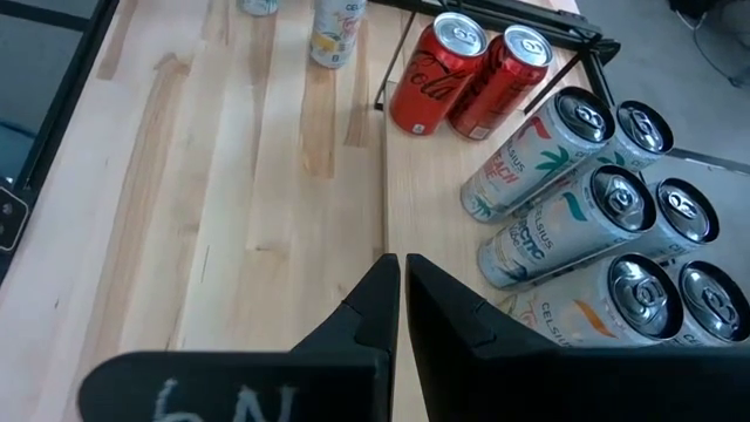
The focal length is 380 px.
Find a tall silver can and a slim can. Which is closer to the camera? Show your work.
Tall silver can: pixel (598, 215), depth ~ 25.8 cm
Slim can: pixel (605, 306), depth ~ 23.2 cm
Comparison: 23.2 < 25.8
Closer to the camera: slim can
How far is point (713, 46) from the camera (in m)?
2.75
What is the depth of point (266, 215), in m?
0.40
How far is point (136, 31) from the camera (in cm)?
45.5
